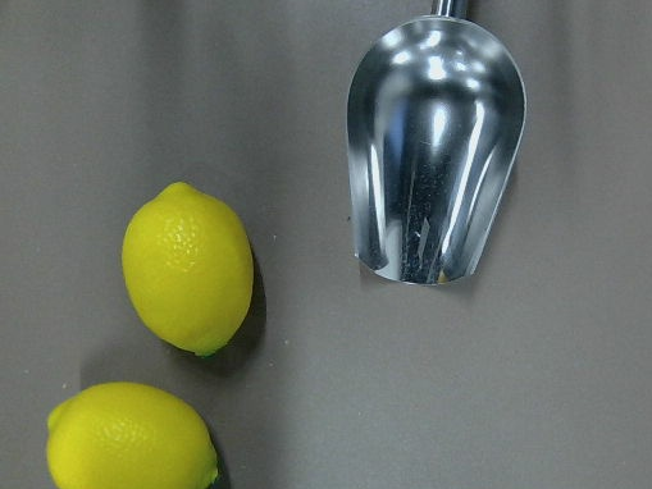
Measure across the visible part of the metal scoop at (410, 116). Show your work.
Actual span ≈ 9.7 cm
Edge pixels: (347, 116), (524, 116)
Apparent span = 524 - 347 = 177 px
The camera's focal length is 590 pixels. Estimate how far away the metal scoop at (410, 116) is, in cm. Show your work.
Depth = focal length · actual span / apparent span = 590 · 9.7 / 177 = 32.3 cm
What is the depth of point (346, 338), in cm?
36.4
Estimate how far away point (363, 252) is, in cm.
35.4
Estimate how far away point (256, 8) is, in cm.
35.8
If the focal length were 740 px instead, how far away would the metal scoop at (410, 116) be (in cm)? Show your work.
Depth = focal length · actual span / apparent span = 740 · 9.7 / 177 = 40.6 cm
